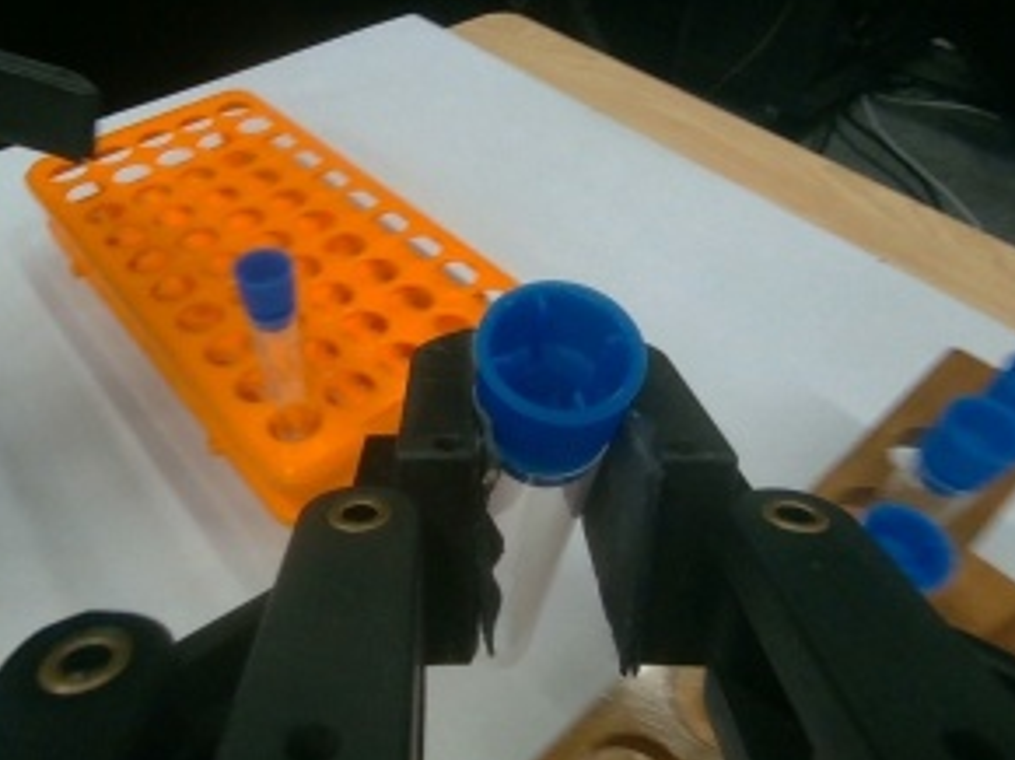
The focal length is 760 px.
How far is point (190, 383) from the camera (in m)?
0.274
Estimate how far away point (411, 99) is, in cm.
50.4
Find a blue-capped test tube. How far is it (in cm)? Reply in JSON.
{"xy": [264, 267], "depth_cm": 20.5}
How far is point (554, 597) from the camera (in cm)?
26.1
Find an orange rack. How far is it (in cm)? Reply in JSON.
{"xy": [208, 183], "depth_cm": 35.3}
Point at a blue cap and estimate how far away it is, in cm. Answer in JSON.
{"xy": [558, 344], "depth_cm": 8.6}
